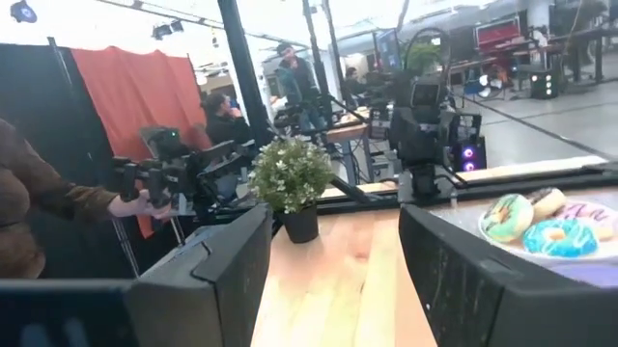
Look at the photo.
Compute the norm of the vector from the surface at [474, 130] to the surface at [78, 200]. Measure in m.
0.82 m

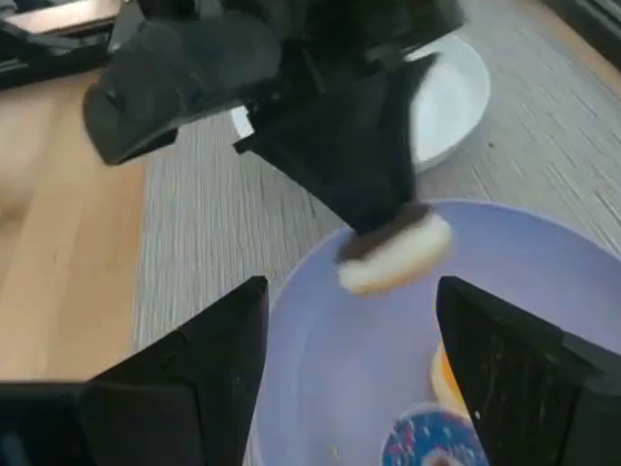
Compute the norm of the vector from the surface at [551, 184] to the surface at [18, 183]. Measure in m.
0.41 m

